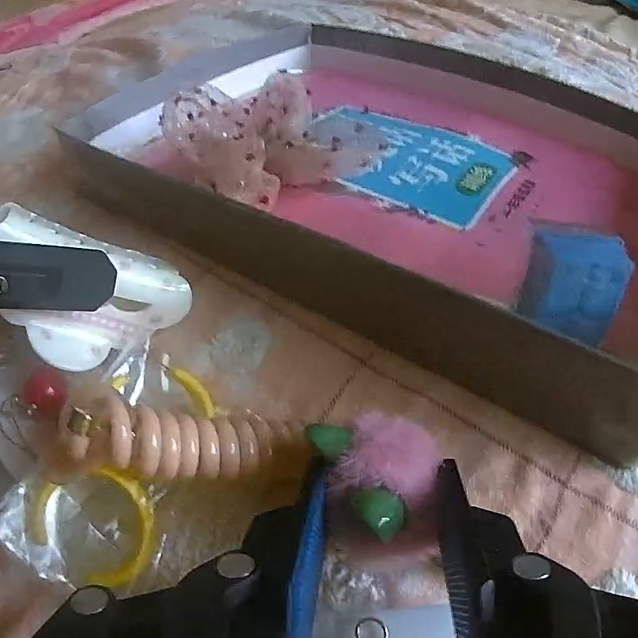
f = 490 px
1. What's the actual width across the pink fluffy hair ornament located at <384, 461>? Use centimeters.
2.8cm
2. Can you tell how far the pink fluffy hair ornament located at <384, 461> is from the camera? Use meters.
0.113m
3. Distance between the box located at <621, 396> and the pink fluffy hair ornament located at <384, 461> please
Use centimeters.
6.7cm
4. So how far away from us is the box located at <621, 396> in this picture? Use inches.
4.8in
